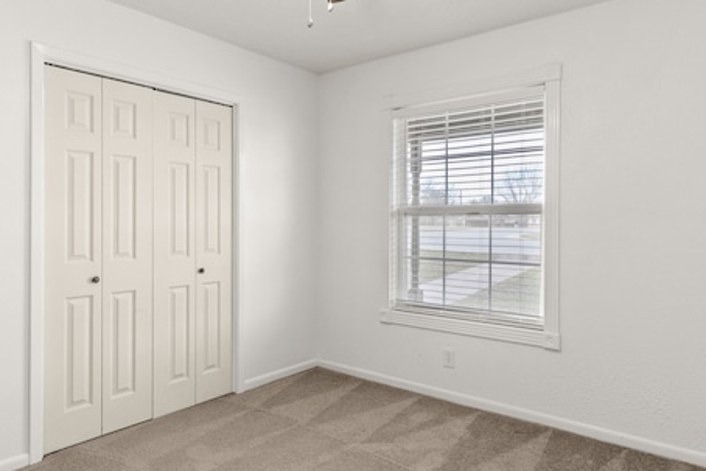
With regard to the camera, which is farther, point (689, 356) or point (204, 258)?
point (204, 258)

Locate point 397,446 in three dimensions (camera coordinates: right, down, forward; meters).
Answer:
(0.24, 1.14, 2.78)

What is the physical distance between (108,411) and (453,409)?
6.86ft

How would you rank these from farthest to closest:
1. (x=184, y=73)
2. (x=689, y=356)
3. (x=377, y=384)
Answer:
(x=377, y=384) > (x=184, y=73) > (x=689, y=356)

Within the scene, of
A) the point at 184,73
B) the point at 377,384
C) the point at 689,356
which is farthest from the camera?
the point at 377,384

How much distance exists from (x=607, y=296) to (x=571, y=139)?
916 millimetres

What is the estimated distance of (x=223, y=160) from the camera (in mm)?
3520

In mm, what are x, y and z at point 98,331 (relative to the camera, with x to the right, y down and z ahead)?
(-1427, 539, 2854)

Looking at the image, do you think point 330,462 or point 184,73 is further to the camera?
point 184,73

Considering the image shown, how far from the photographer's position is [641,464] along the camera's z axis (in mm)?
2588

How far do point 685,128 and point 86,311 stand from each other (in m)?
3.31

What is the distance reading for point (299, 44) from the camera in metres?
3.49

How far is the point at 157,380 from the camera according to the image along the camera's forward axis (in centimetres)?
316

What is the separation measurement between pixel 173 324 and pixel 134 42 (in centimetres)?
172

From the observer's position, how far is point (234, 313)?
3.62 meters

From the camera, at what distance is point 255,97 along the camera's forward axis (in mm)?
3699

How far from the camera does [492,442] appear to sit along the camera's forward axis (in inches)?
112

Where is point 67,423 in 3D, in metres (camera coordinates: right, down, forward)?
(-1.53, 1.00, 2.73)

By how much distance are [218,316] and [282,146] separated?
1366 millimetres

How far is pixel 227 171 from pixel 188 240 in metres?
0.57

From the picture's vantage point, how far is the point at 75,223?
108 inches

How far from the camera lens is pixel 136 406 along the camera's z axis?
3046mm
